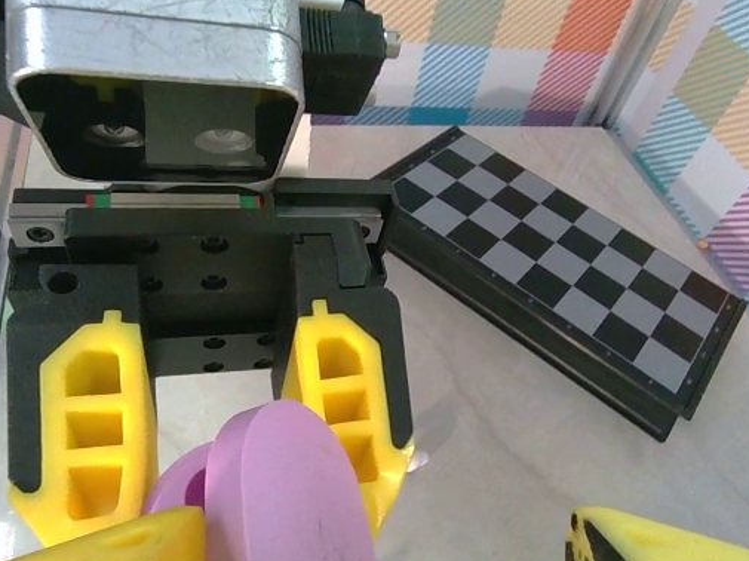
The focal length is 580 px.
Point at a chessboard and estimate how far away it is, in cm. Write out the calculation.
Location: (635, 325)
Opposite edges: (393, 165), (710, 376)
Apparent span = sqrt((710 - 393)^2 + (376 - 165)^2) = 381 px
True span ≈ 35.4 cm
Distance from the camera = focal length * true span / apparent span = 580 * 35.4 / 381 = 53.9 cm
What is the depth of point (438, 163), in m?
0.612
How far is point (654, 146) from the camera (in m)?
0.772
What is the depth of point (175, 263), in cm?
14.3
